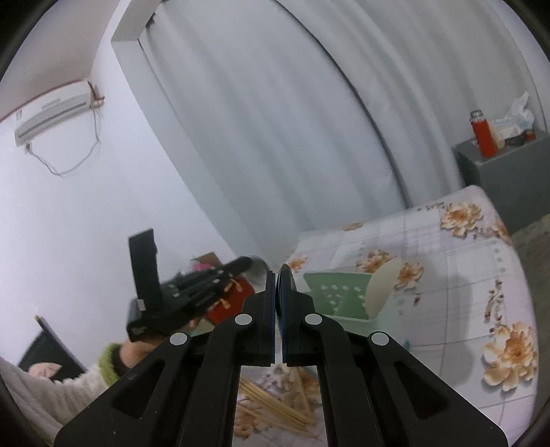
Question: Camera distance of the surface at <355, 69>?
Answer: Roughly 0.620 m

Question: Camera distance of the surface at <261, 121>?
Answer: Roughly 0.960 m

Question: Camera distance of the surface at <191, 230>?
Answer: Roughly 1.319 m

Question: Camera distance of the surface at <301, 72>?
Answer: Roughly 0.749 m

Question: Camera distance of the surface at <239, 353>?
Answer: Roughly 0.064 m

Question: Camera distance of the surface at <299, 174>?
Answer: Roughly 1.015 m

